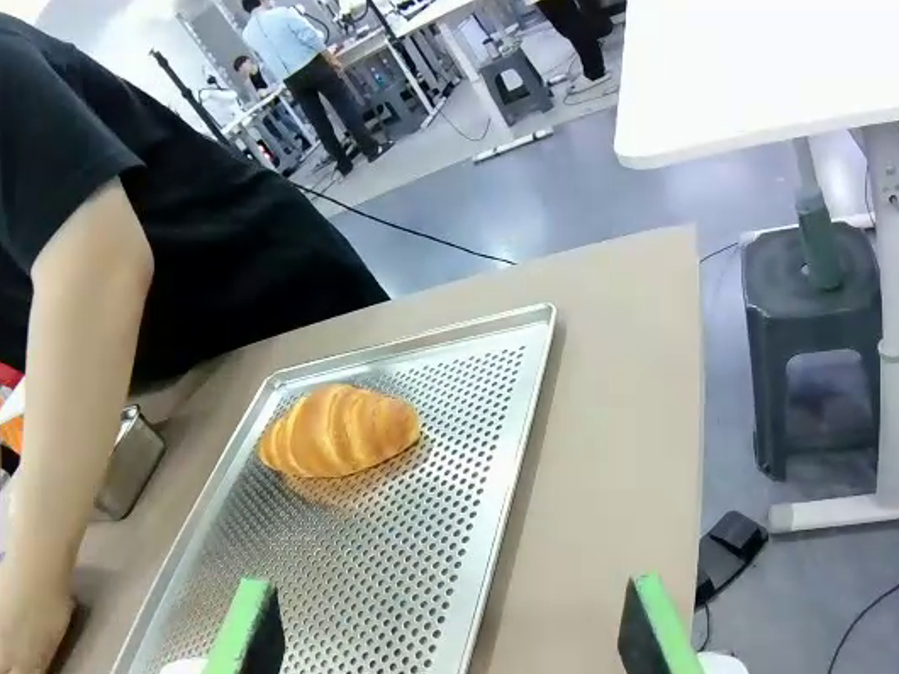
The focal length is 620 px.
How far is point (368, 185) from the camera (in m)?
3.972
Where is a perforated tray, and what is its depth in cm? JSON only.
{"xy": [380, 556], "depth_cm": 36.2}
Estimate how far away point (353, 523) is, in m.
0.395
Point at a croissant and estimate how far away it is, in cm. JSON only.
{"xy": [341, 428], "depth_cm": 40.4}
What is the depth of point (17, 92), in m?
0.364
